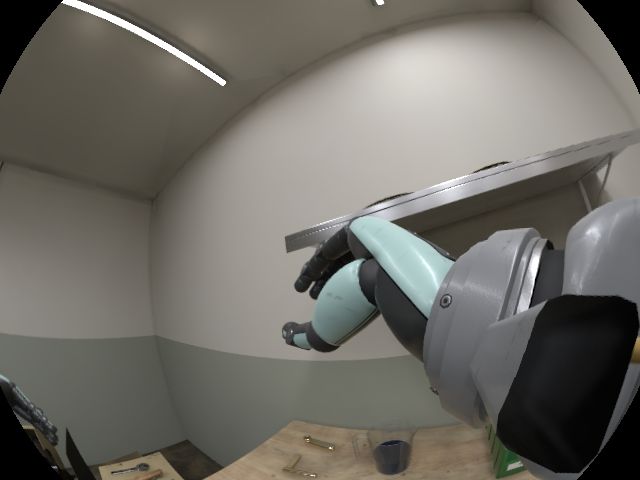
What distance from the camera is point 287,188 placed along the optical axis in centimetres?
82.2

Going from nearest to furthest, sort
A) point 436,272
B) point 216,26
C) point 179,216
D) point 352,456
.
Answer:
point 436,272
point 352,456
point 216,26
point 179,216

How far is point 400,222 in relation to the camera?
417mm

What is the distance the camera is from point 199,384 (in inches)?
40.16

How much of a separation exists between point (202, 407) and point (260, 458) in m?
1.002

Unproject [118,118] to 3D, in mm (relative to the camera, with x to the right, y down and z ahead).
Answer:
(-1300, -784, 753)

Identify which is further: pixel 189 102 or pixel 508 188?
pixel 189 102

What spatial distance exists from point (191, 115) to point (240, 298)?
1.173 m

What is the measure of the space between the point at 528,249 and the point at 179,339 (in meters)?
1.712

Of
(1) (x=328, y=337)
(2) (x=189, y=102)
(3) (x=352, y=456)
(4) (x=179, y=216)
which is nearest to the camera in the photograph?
(1) (x=328, y=337)

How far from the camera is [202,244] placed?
1.091m

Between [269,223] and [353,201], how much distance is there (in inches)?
14.18

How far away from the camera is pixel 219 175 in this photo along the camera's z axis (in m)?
1.101

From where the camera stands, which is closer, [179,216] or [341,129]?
[341,129]

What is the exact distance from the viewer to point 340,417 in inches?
22.82

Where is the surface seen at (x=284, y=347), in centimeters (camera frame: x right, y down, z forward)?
(-13.6, 41.1, 73.2)

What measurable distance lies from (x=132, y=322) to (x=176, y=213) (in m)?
1.137

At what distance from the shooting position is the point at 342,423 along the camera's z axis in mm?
571

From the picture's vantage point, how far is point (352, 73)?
751 millimetres

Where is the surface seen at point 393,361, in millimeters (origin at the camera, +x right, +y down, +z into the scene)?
(222, 366, 540)

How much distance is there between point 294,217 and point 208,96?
97.0cm

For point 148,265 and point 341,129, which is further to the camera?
point 148,265

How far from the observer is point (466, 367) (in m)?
0.032
